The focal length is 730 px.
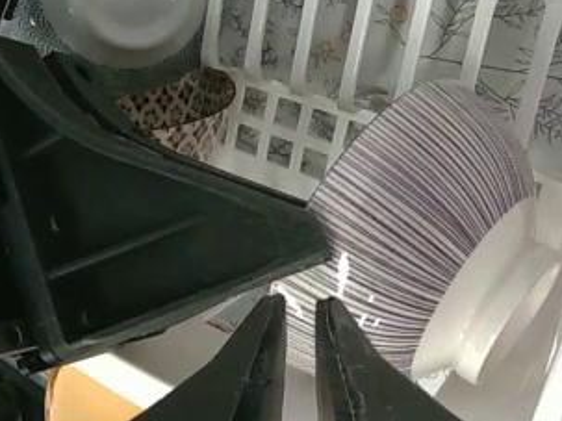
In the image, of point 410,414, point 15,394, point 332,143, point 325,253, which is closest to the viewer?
point 410,414

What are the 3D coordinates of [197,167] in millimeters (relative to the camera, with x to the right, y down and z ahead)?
(-24, -12, 213)

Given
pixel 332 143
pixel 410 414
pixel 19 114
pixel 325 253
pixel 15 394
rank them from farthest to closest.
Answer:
pixel 15 394
pixel 332 143
pixel 19 114
pixel 325 253
pixel 410 414

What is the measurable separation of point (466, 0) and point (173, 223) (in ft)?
0.599

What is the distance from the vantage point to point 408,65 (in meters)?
0.329

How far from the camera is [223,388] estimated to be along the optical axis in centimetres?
9.7

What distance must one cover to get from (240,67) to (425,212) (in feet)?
0.667

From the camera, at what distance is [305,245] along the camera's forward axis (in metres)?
0.200

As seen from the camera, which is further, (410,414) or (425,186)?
(425,186)

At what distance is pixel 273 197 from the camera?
20.5cm

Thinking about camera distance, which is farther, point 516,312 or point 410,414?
point 516,312

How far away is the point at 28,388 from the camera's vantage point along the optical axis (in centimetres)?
52.0

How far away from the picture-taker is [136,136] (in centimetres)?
24.4

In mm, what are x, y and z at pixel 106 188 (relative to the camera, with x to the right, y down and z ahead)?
(-52, -7, 218)

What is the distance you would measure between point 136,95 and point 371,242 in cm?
16.0

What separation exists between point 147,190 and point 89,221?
0.021 metres

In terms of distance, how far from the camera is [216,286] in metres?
0.206

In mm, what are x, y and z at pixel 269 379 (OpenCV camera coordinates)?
(-2, 24, 103)

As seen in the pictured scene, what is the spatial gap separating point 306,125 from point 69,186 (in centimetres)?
17.2

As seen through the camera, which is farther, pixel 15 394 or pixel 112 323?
pixel 15 394

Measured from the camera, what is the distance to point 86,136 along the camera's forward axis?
0.703ft

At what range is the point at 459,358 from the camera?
21.5 cm

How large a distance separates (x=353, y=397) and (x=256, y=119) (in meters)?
0.303
